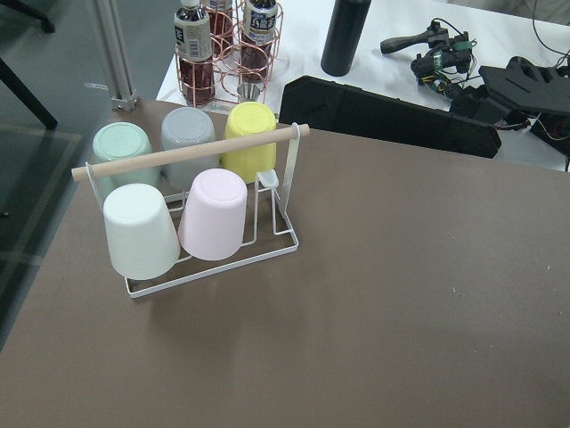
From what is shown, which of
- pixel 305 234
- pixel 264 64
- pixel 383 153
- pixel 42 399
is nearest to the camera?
pixel 42 399

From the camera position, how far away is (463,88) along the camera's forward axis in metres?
0.90

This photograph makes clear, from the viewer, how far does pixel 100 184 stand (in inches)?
17.57

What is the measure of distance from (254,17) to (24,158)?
1286 mm

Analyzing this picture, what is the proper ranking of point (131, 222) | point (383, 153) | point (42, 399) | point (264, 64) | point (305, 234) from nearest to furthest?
point (131, 222) < point (42, 399) < point (305, 234) < point (383, 153) < point (264, 64)

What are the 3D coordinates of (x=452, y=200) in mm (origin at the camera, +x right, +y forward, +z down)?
(267, 661, -26)

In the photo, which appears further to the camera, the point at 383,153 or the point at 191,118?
the point at 383,153

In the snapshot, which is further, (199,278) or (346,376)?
(199,278)

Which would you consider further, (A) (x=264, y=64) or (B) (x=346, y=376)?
(A) (x=264, y=64)

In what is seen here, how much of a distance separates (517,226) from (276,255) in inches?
15.17

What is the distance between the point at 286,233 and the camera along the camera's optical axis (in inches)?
23.23

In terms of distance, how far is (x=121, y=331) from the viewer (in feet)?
1.61

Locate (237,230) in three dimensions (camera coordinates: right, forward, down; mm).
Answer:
(-52, 450, 15)

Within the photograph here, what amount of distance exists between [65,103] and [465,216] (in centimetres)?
173.1

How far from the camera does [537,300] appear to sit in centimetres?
58.4

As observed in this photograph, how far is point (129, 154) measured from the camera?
43.3 centimetres

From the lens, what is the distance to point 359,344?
20.42 inches

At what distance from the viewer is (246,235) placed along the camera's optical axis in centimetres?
57.8

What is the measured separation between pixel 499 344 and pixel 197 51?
0.66 m

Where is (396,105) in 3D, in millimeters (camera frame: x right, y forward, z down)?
(189, 703, -188)

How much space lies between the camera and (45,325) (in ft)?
1.59

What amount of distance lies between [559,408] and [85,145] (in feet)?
5.62

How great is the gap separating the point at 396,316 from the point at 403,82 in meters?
0.62
